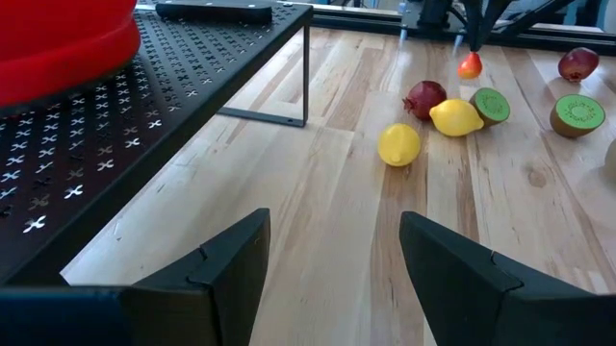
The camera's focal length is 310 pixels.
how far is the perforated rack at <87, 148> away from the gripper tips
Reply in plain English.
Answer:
From the fingertips, the distance to the perforated rack comes to 117 millimetres.
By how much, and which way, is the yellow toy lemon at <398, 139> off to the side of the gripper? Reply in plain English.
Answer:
Laterally, the yellow toy lemon at <398, 139> lies away from the gripper tips by 80 millimetres to the right.
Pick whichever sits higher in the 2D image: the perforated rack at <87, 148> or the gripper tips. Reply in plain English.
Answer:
The perforated rack at <87, 148> is higher in the 2D image.
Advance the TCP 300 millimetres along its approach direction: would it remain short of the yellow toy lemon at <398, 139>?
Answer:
Nope.
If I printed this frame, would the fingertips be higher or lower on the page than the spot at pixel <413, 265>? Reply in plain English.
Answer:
The fingertips are higher in the frame.
